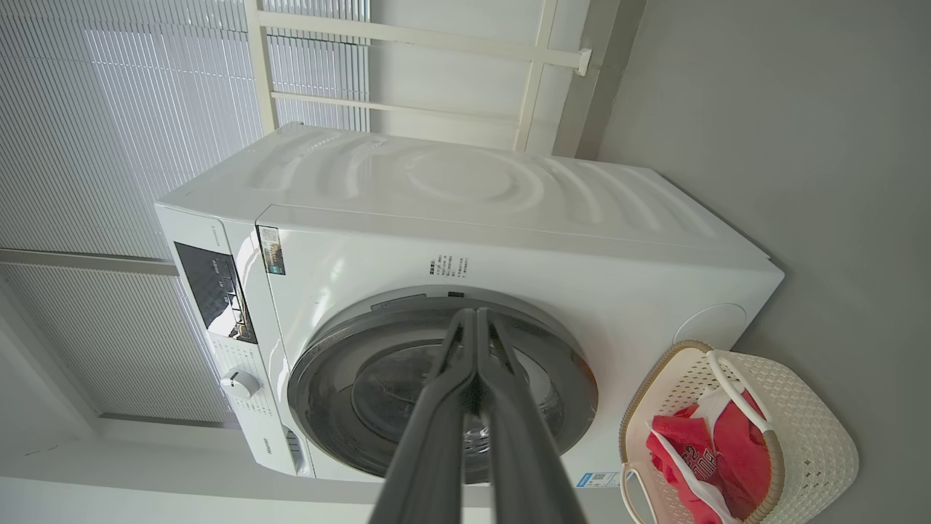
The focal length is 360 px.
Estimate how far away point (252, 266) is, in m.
0.458
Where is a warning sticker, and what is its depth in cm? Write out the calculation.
Pixel: (270, 241)
Endpoints: (267, 226), (275, 273)
Span in pixels = √((275 − 267)² + (273 − 226)²) = 48 px
Actual span ≈ 6.2 cm
Depth = focal length × actual span ÷ span in pixels = 360 × 6.2 ÷ 48 = 46.5 cm
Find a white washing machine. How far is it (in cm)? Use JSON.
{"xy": [350, 233], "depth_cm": 43.2}
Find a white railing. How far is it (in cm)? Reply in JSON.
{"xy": [534, 53], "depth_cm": 112.6}
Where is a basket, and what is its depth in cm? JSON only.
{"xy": [812, 450], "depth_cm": 34.0}
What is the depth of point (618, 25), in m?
0.966
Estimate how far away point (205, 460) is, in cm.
213.2
